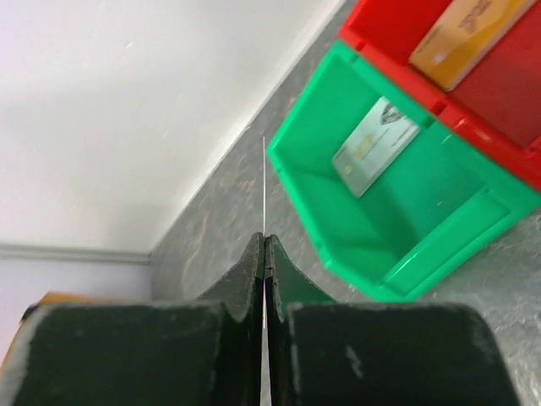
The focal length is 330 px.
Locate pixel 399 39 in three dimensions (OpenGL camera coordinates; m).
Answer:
(0.109, 0.137, -0.274)

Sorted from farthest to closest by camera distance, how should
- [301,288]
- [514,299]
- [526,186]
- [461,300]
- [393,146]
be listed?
[393,146] → [461,300] → [514,299] → [526,186] → [301,288]

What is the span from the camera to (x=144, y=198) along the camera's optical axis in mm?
697

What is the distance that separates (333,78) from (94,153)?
0.459m

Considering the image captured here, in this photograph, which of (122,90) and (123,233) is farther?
(123,233)

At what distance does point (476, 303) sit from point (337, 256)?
3.90 inches

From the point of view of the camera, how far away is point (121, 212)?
0.728 m

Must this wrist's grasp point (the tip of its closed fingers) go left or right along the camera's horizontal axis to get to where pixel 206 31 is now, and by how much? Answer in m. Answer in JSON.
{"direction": "left", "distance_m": 0.078}

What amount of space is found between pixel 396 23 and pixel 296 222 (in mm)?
226

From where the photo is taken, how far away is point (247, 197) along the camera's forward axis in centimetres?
50.3

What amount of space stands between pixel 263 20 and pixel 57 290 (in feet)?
2.459

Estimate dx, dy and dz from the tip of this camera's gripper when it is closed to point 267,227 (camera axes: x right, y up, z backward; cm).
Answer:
(0.0, -1.3, -29.7)

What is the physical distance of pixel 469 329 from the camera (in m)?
0.032

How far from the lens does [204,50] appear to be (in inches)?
17.57

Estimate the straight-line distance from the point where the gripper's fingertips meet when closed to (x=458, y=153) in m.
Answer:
0.122

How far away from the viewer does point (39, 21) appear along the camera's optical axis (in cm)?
38.3

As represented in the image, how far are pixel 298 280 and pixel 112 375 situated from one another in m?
0.068

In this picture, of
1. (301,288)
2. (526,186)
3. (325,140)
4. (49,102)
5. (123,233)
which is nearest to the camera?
(301,288)

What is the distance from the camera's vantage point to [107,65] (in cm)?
44.2

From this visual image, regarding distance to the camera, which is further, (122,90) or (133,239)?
(133,239)

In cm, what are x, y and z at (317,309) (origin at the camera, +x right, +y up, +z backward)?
(0.5, -1.1, -3.4)

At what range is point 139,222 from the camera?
0.771 meters

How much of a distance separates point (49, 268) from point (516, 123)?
3.035ft

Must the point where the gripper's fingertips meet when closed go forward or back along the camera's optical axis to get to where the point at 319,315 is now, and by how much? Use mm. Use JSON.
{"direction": "back", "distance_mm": 116}

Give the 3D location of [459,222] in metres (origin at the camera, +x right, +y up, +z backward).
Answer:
(0.117, -0.011, -0.202)

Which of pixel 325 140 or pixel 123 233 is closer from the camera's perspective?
pixel 325 140

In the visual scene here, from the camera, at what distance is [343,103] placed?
0.998 ft
